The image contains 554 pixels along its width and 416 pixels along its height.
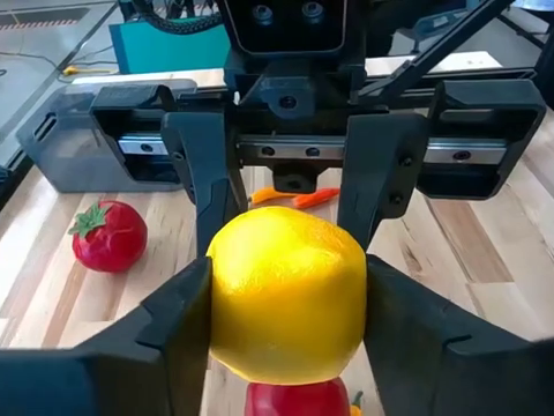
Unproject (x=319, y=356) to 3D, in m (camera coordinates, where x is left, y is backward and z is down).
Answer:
(-0.010, -0.093, 0.037)

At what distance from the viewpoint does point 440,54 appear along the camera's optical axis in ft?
1.679

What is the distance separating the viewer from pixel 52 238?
15.44 inches

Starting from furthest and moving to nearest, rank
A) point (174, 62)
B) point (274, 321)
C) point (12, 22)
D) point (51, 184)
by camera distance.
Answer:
point (12, 22) → point (174, 62) → point (51, 184) → point (274, 321)

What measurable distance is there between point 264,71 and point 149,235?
28.4cm

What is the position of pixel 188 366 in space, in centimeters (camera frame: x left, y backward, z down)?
(1.8, -7.4, 3.2)

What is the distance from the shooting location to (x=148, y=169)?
0.613ft

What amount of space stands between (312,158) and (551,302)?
0.280 metres

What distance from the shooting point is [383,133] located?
13.6 centimetres

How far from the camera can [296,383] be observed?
100 millimetres

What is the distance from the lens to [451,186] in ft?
0.576

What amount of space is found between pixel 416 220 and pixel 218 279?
342 millimetres

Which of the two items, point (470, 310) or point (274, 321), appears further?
point (470, 310)

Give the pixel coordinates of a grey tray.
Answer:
(81,139)

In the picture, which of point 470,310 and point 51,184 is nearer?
point 470,310

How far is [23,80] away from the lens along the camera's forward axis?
9.448 ft

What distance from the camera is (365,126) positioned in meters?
0.137

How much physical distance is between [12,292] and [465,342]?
405 mm
